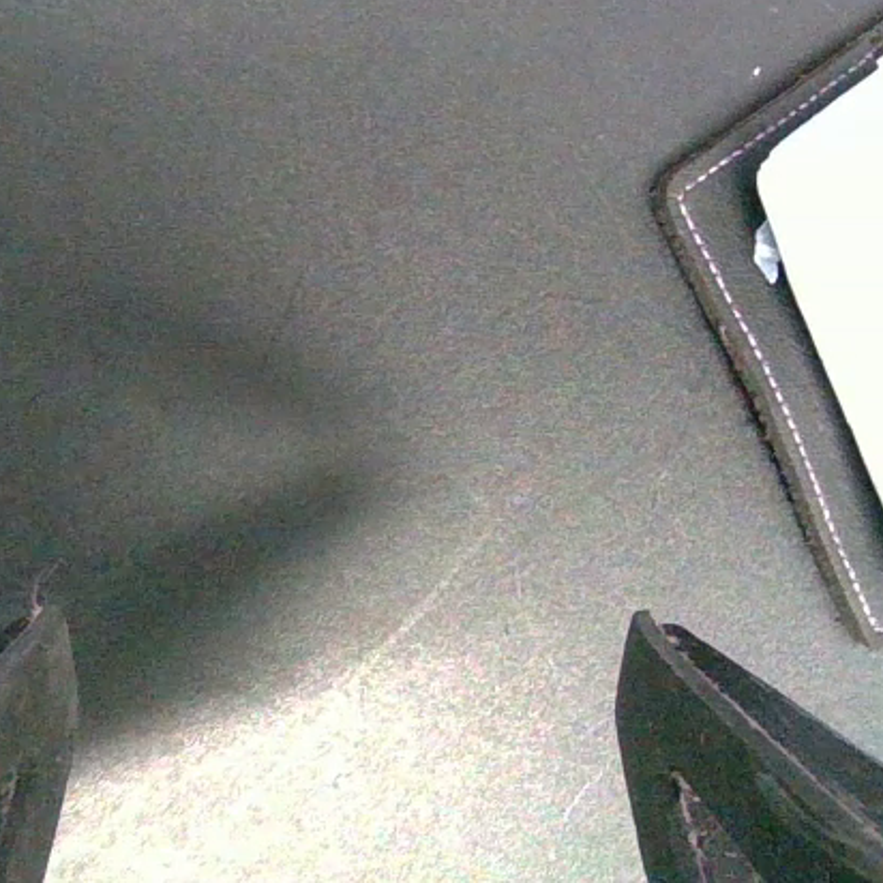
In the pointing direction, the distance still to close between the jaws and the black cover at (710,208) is 7.4 centimeters.
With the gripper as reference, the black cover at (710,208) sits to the right.
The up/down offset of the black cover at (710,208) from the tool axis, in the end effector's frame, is 3.4 centimeters up.
